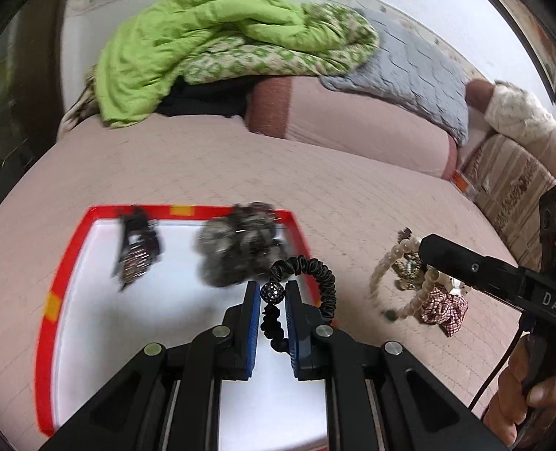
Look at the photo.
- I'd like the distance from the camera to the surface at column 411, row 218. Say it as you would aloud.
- sixteen inches
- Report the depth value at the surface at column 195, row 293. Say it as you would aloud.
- eight inches
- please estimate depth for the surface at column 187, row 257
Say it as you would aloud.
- nine inches
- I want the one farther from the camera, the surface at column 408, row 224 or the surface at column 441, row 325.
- the surface at column 408, row 224
